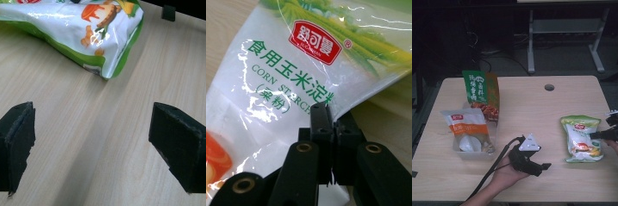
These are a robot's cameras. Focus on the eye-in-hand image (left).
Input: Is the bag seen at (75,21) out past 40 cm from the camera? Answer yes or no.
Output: no
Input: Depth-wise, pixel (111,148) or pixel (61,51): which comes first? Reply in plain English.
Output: Pixel (111,148) is nearer the lens.
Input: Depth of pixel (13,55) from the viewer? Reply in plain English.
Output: I'd say 20.8 cm.
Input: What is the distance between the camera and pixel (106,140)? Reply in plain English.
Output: Its depth is about 17.3 cm.
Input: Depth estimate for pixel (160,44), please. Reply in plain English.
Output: 27.5 cm or so.
